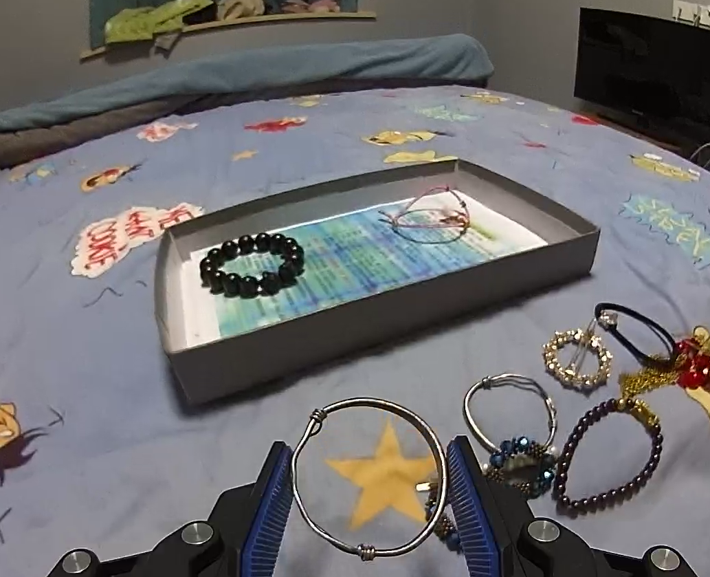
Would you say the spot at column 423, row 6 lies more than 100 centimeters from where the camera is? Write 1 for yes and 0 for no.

1

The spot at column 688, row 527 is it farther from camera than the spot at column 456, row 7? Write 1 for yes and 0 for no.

0

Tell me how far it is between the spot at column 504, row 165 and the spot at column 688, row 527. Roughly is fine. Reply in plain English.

Straight-line distance, the spot at column 504, row 165 to the spot at column 688, row 527: 48 centimeters.

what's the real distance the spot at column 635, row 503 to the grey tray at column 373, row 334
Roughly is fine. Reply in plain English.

Straight-line distance, the spot at column 635, row 503 to the grey tray at column 373, row 334: 16 centimeters.

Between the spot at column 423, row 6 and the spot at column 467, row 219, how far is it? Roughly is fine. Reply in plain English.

The real-world distance between the spot at column 467, row 219 and the spot at column 423, row 6 is approximately 247 centimeters.

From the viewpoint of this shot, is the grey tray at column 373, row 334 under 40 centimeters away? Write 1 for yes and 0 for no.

1

